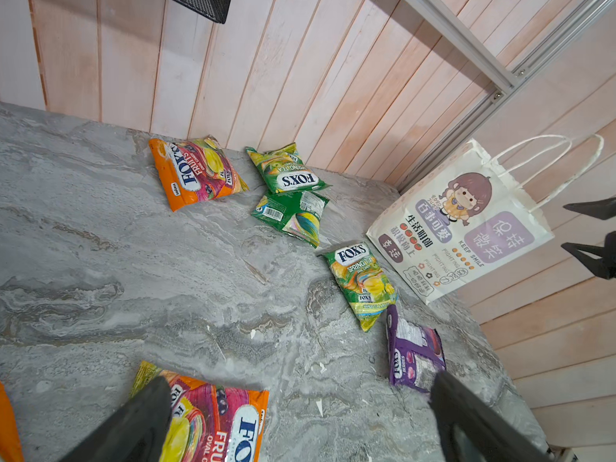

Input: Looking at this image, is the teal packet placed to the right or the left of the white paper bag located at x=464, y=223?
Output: left
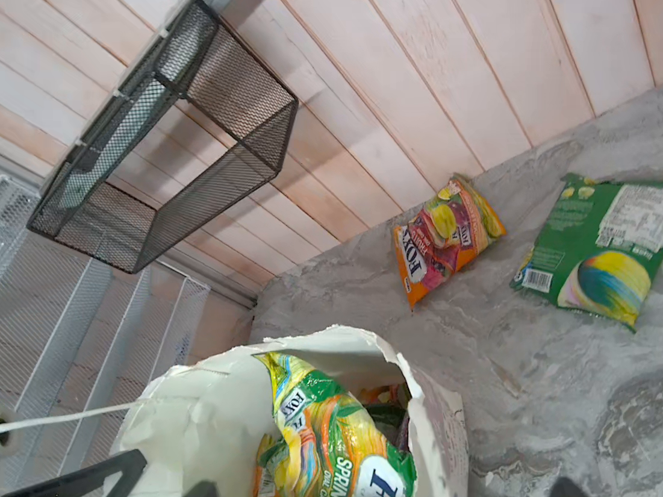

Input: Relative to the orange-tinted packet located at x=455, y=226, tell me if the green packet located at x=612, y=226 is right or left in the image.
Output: right
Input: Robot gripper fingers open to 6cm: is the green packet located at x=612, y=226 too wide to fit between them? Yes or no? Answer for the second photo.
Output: yes
